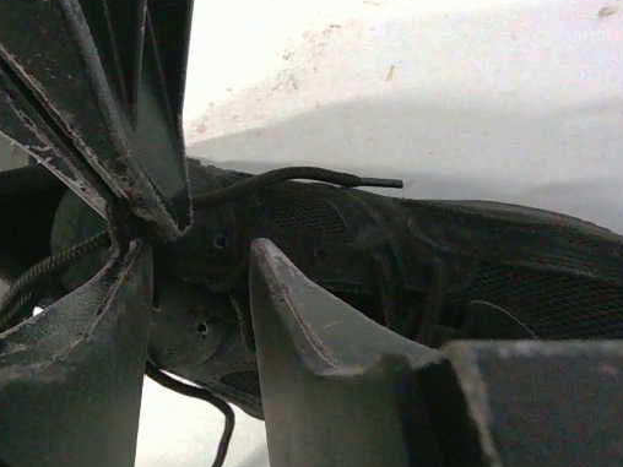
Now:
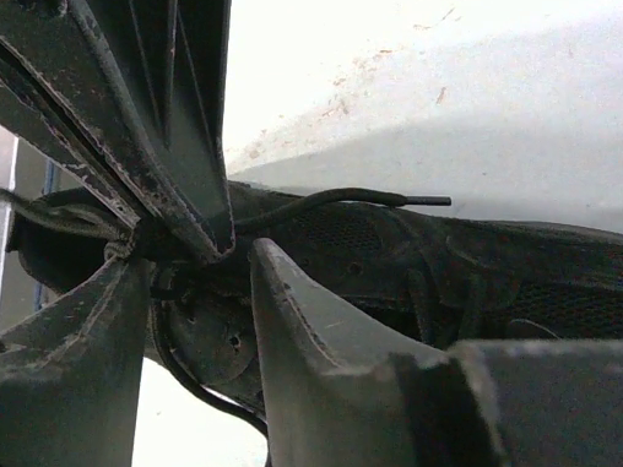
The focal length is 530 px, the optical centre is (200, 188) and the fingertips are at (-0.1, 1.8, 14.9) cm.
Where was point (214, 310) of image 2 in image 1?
[180, 297]
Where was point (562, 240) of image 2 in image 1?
[513, 222]
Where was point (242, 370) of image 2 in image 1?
[208, 356]
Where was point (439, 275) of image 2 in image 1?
[402, 258]
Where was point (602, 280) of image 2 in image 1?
[551, 261]
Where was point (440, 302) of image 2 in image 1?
[404, 285]
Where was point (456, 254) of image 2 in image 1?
[418, 237]
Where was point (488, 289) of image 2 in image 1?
[449, 272]
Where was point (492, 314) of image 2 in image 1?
[452, 296]
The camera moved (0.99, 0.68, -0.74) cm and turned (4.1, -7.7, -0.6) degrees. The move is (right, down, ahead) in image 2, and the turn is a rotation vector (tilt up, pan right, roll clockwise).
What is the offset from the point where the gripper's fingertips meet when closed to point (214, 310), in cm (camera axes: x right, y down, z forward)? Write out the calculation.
Same point in image 1: (180, 297)
Lens distortion: small
With the camera's turn undone = (180, 297) rotated by (-4.1, 7.7, 0.6) degrees = (250, 338)
Disparity in x = 250 - 214 = 36 px
Pixels from centre = 250 - 200 = 50 px
Depth = (focal length * move right - pixels from centre * move ahead) / disparity = (530 * 0.99 - 50 * (-0.74)) / 36 = (524.7 - (-37)) / 36 = 561.7 / 36 = 15.6 cm
Right of the camera = (x - centre x) * depth / focal length = (214 - 200) * 15.6 / 530 = 0.4 cm
Down from the camera = (y - centre y) * depth / focal length = (310 - 188) * 15.6 / 530 = 3.6 cm
Offset = (right, down, depth) - fingertips = (0.4, 3.6, 15.6) - (-0.1, 1.8, 14.9) = (0.5, 1.8, 0.7) cm
Is that point where the fingertips would close? maybe
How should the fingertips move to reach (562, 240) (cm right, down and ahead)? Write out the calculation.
Same point in image 1: (513, 222)
Lens distortion: small
With the camera's turn undone = (513, 222) rotated by (-4.1, 7.7, 0.6) degrees = (621, 270)
Disparity in x = 621 - 562 = 59 px
Pixels from centre = 621 - 200 = 421 px
Depth = (focal length * move right - pixels from centre * move ahead) / disparity = (530 * 0.99 - 421 * (-0.74)) / 59 = (524.7 - (-311.54)) / 59 = 836.24 / 59 = 14.2 cm
Right of the camera = (x - centre x) * depth / focal length = (562 - 200) * 14.2 / 530 = 9.7 cm
Down from the camera = (y - centre y) * depth / focal length = (240 - 188) * 14.2 / 530 = 1.4 cm
Offset = (right, down, depth) - fingertips = (9.7, 1.4, 14.2) - (-0.1, 1.8, 14.9) = (9.8, -0.4, -0.7) cm
Is that point where the fingertips would close? no
